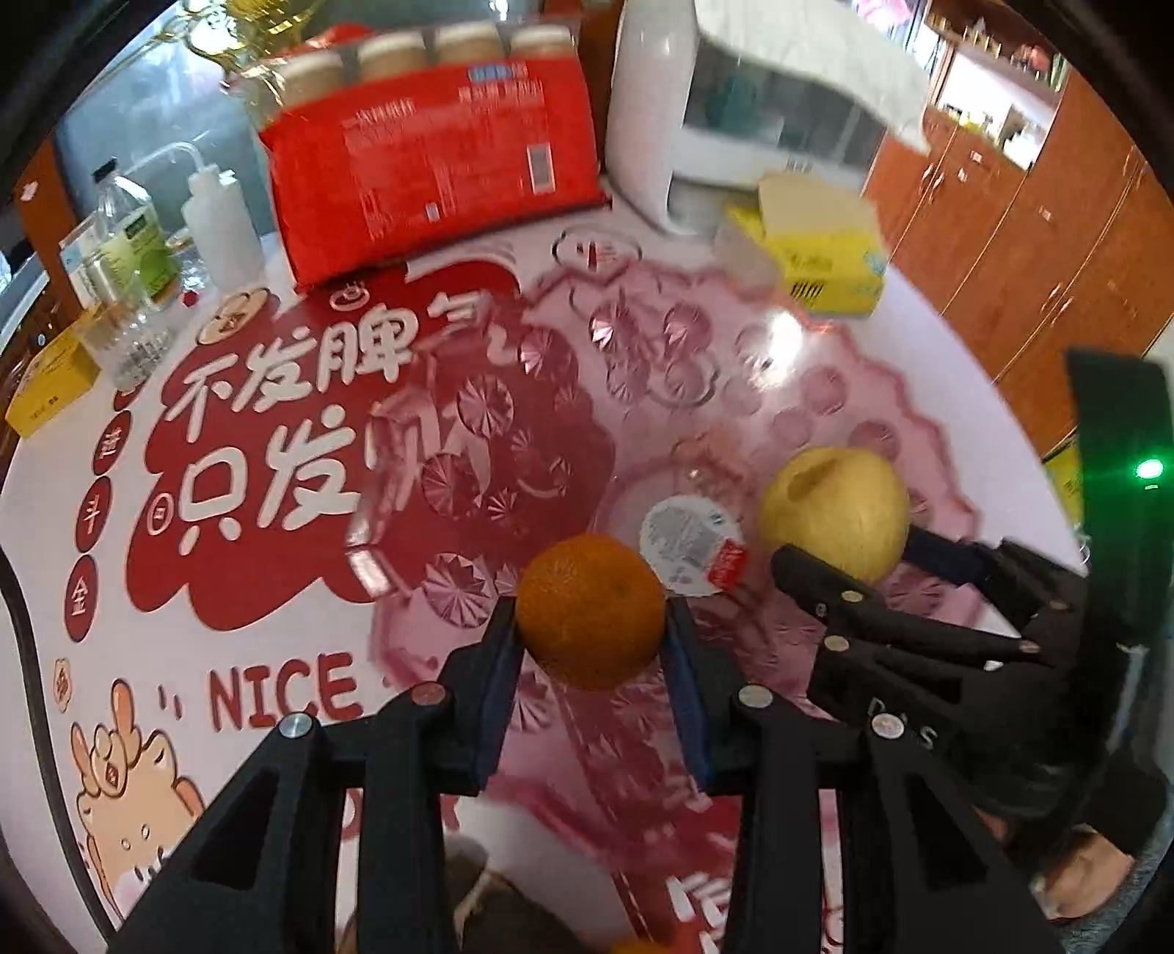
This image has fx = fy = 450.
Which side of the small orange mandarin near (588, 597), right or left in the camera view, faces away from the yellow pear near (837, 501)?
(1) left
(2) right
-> (1) left
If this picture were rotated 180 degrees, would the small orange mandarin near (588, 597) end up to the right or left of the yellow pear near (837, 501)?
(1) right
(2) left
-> (1) right
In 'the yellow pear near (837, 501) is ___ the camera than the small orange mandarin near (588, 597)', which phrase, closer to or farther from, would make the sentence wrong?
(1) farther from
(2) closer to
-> (2) closer to
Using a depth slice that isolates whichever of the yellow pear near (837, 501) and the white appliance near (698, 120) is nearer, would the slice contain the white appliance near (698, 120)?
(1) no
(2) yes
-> (1) no
